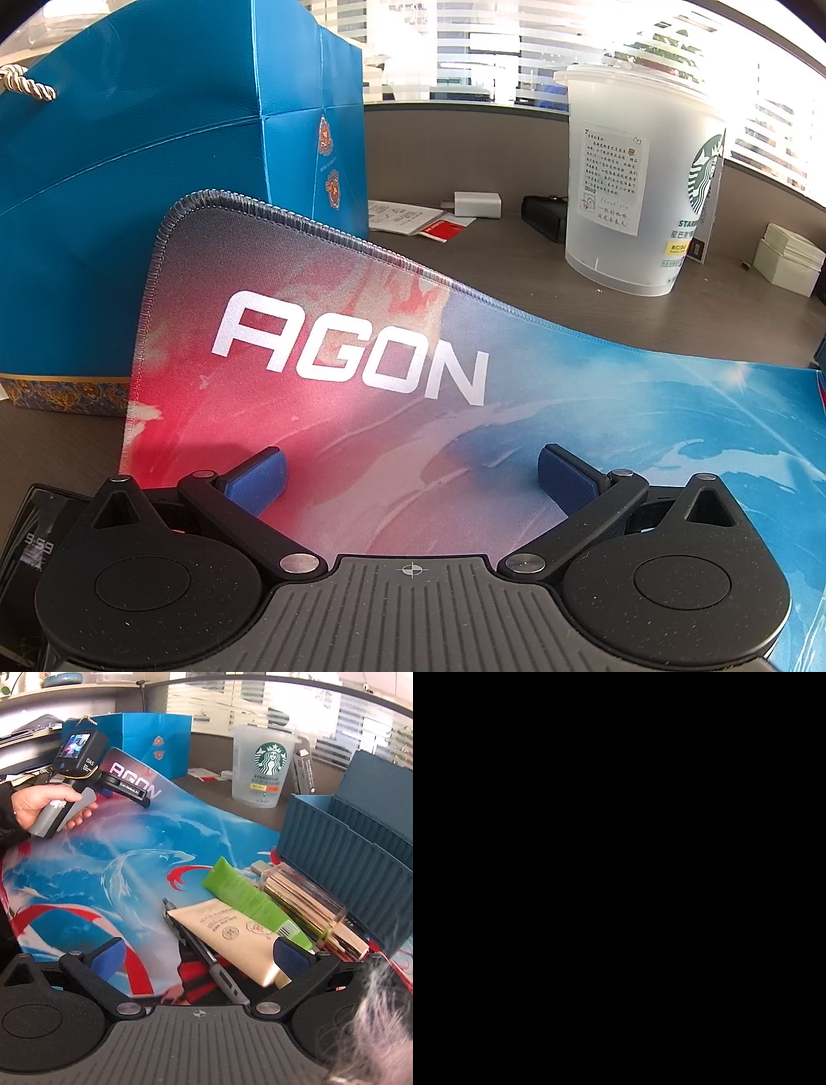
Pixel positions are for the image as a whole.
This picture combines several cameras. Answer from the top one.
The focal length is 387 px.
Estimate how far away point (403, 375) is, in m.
0.180
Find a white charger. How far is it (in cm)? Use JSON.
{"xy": [477, 203], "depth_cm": 40.9}
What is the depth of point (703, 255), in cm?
34.1
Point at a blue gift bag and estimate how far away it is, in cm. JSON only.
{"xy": [155, 155], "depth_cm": 9.4}
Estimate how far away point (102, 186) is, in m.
0.096
